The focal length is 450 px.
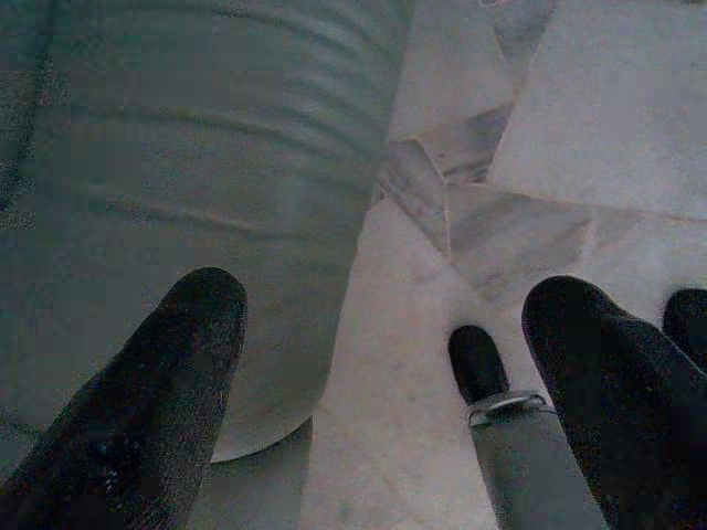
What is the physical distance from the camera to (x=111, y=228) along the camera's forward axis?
0.231m

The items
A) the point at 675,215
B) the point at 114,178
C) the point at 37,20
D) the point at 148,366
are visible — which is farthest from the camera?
the point at 675,215

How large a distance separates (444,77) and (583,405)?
24.99 inches

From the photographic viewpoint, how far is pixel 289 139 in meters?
0.249

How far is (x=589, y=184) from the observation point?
0.610m

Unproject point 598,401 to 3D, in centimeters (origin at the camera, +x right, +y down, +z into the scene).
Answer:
(4.1, 2.3, 7.4)

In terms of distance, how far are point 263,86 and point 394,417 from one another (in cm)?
53.0

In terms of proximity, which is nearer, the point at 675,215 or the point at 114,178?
the point at 114,178

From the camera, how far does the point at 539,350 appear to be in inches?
3.86

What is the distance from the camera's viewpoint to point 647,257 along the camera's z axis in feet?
1.966

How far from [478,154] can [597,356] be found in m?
0.595

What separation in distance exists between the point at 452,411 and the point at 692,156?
0.475m

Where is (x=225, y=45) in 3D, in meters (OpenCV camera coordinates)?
(-0.067, -0.113, 0.231)

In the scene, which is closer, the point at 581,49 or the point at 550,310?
the point at 550,310

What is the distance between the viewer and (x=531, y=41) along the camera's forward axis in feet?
2.030

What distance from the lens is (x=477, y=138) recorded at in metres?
0.630

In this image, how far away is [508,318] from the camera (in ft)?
2.047

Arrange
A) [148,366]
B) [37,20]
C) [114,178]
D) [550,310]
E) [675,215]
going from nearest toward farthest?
[148,366] < [550,310] < [114,178] < [37,20] < [675,215]

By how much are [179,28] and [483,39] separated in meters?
0.522

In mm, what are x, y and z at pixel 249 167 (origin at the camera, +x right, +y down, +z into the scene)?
(-57, -52, 240)

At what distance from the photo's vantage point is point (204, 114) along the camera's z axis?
0.758 feet

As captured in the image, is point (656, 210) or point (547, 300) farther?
point (656, 210)

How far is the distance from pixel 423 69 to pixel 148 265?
0.538 metres
